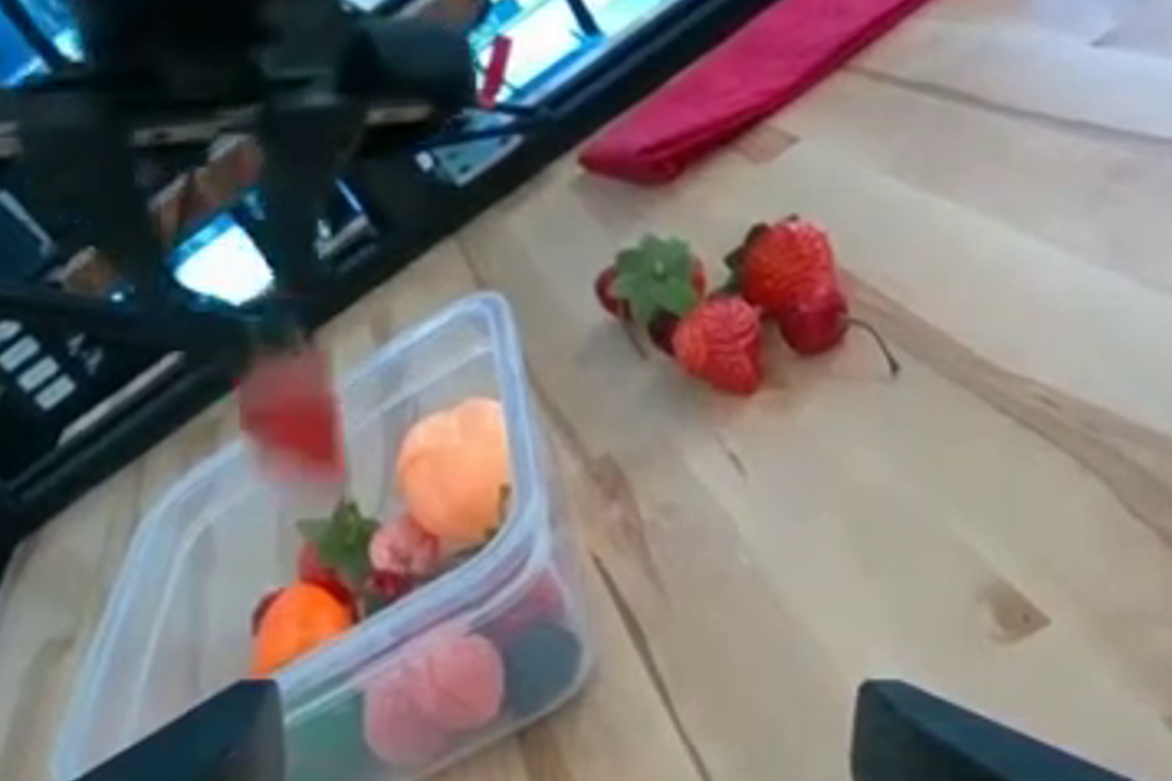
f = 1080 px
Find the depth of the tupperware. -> From the lens, the tupperware is about 44.2 cm away.
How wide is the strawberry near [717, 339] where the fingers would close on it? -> Measured across, the strawberry near [717, 339] comes to 3.0 cm.
